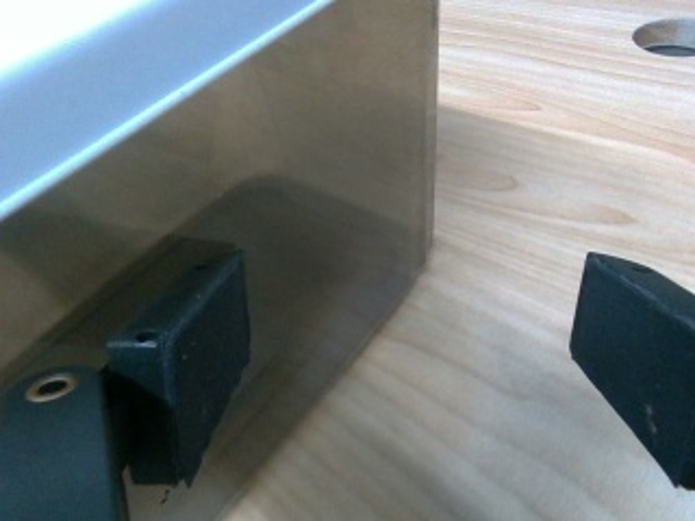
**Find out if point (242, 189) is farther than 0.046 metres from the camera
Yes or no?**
yes

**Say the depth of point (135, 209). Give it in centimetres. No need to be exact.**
8 centimetres

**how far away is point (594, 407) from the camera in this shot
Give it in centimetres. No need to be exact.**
14 centimetres

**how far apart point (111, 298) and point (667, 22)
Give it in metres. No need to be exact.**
0.36 metres

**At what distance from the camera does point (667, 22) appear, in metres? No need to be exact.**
0.29 metres

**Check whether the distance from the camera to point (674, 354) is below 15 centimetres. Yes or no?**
yes

